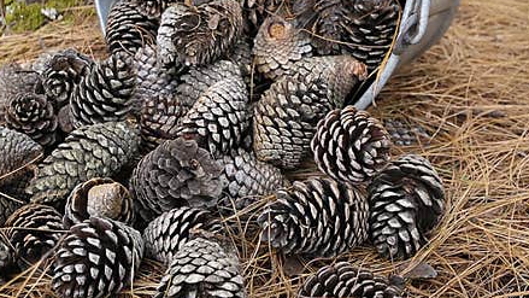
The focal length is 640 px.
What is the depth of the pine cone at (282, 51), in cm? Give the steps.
Opposite edges: (254, 69), (306, 34)
Real span ≈ 5.8 cm
Span in pixels = √((306 - 254)² + (69 - 34)²) = 63 px
Depth = focal length × real span / span in pixels = 640 × 5.8 / 63 = 58.9 cm
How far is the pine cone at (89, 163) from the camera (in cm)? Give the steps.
Opposite edges: (26, 189), (140, 135)
Real span ≈ 9.9 cm
Span in pixels = √((140 - 26)² + (189 - 135)²) = 126 px
Depth = focal length × real span / span in pixels = 640 × 9.9 / 126 = 50.3 cm
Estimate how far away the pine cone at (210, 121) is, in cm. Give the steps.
Opposite edges: (242, 78), (200, 146)
Real span ≈ 6.5 cm
Span in pixels = √((242 - 200)² + (146 - 78)²) = 80 px
Depth = focal length × real span / span in pixels = 640 × 6.5 / 80 = 52.0 cm
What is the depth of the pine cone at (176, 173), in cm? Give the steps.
Opposite edges: (129, 180), (222, 180)
Real span ≈ 6.9 cm
Span in pixels = 222 - 129 = 93 px
Depth = focal length × real span / span in pixels = 640 × 6.9 / 93 = 47.5 cm
